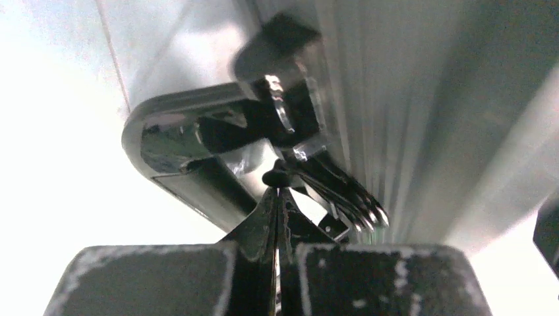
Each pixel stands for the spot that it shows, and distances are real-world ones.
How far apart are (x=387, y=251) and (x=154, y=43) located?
8.7 cm

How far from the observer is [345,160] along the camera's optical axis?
0.10 metres

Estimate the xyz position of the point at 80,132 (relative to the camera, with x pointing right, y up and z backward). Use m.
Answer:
(-0.063, 0.008, -0.088)

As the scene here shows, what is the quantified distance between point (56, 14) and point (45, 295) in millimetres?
112

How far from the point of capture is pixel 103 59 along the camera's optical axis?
80 millimetres

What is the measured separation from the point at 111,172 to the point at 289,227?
0.222ft

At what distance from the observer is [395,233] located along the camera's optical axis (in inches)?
4.37

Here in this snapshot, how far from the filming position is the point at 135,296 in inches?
1.17

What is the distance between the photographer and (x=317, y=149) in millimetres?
86

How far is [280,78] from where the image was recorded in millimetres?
63

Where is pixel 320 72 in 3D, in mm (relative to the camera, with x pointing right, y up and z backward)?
(9, 20, -65)

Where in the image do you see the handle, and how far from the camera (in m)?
(173, 139), 0.082 m

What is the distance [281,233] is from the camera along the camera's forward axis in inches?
3.37

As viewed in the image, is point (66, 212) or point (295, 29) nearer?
point (295, 29)

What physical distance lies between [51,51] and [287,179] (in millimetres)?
93

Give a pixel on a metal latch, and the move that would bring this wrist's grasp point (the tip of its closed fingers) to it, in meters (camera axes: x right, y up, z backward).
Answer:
(285, 112), offset (0.003, 0.030, 0.076)

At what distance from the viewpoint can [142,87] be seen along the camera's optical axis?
91 millimetres

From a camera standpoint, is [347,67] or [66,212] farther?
[66,212]

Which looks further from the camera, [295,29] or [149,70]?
[149,70]
